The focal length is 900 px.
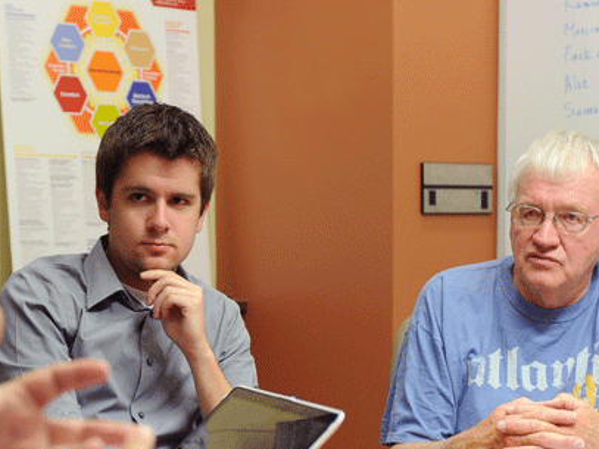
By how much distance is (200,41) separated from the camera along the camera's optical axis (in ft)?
10.6

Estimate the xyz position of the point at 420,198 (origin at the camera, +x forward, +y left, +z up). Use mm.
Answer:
(2607, -341, 75)

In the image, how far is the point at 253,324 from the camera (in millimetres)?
3164

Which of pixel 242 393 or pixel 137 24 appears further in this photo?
pixel 137 24

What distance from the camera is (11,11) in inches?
109

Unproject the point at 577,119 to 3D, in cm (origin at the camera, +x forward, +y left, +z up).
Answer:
(252, -75, 28)

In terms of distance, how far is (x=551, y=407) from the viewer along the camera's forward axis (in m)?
1.45

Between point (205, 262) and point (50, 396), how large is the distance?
2.54 m

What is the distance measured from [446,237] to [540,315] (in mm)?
968

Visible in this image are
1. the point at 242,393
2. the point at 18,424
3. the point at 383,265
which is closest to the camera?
the point at 18,424

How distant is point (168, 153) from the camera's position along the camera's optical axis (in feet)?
5.54

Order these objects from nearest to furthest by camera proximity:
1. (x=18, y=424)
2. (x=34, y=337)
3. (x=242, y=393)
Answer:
(x=18, y=424) < (x=242, y=393) < (x=34, y=337)

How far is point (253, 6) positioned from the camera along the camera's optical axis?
10.2ft

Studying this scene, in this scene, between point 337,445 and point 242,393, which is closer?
point 242,393

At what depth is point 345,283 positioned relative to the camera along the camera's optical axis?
8.98ft

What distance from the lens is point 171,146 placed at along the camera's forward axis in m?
1.69

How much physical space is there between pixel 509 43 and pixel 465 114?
23cm

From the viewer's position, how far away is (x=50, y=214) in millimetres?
2786

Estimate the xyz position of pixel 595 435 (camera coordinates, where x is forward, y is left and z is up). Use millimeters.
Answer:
(1440, -453, -325)

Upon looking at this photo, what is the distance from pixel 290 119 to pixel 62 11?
820 mm

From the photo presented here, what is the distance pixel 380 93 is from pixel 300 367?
93 centimetres

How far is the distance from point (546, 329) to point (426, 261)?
934 mm

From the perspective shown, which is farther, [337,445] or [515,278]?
[337,445]
